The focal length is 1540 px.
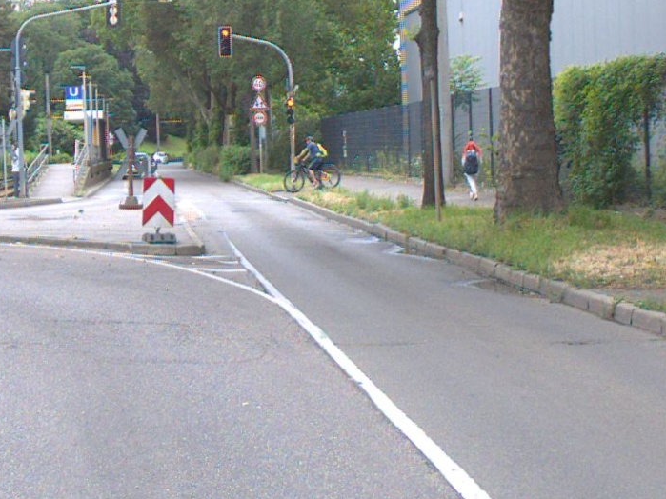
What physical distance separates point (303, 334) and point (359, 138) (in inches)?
2074

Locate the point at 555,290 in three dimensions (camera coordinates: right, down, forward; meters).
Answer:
(2.40, 0.41, 17.11)

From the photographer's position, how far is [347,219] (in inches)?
1368

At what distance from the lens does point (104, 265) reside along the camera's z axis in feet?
67.9

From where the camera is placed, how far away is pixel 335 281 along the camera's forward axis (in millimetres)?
19214

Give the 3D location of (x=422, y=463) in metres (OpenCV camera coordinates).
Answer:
(0.44, 1.01, 7.82)

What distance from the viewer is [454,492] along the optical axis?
723cm

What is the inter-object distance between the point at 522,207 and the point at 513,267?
7.68 feet

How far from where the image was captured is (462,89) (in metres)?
46.6

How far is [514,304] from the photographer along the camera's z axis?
657 inches

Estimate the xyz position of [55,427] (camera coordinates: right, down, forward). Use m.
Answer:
(-1.54, 0.94, 8.52)

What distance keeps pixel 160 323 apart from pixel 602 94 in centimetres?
1768

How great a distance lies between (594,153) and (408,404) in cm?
2224

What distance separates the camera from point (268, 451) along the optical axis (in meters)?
8.04

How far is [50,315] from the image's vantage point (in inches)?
563

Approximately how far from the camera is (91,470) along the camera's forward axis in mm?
7428

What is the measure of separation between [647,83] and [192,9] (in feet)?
141
